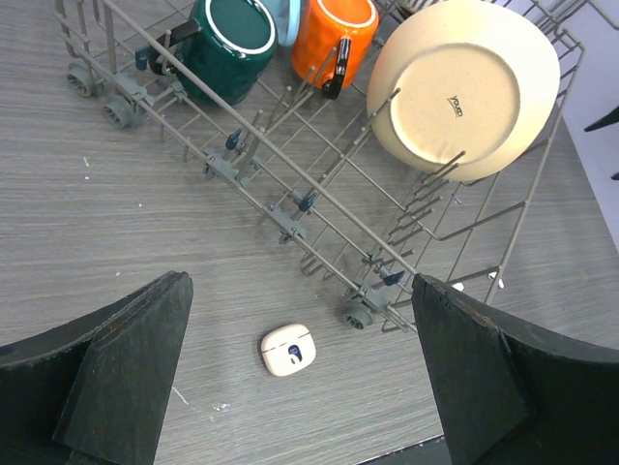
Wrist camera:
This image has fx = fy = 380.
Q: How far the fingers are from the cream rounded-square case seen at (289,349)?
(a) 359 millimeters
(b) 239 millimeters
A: b
